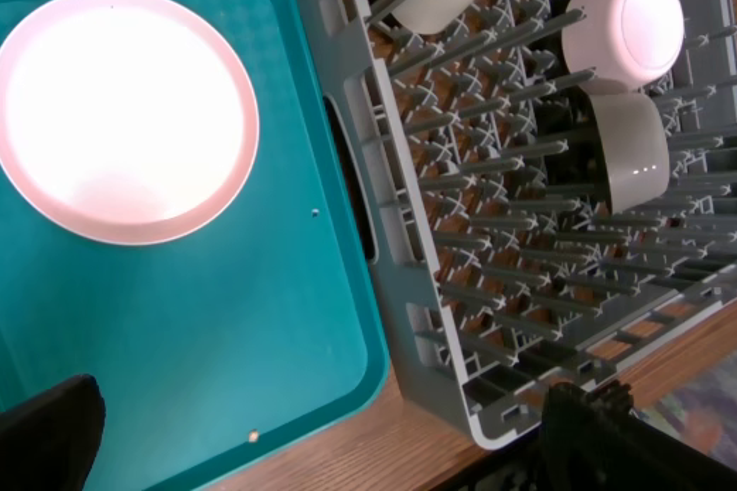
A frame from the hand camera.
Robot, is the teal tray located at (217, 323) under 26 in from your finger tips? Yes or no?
yes

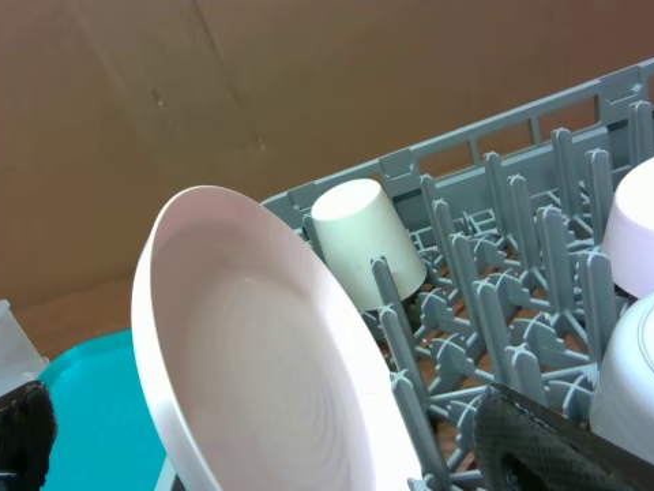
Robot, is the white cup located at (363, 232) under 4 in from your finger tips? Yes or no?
no

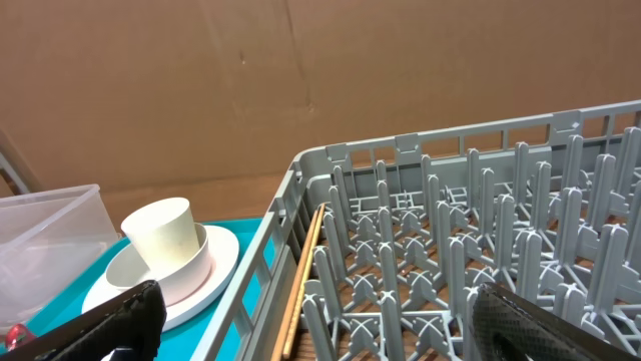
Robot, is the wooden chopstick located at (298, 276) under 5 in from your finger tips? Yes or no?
no

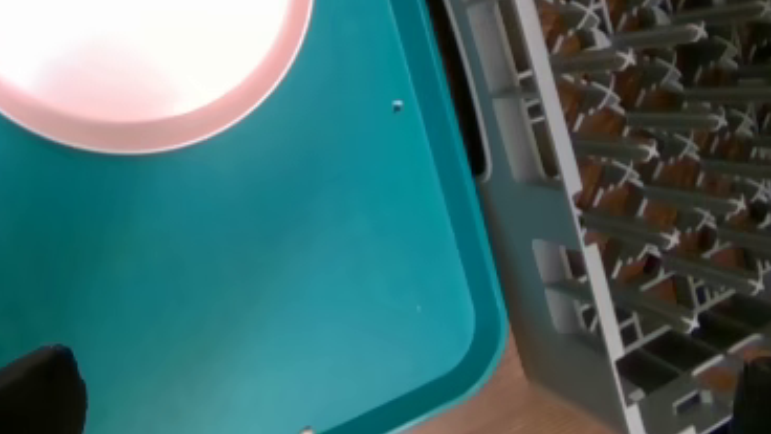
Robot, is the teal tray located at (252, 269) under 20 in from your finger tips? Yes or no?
yes

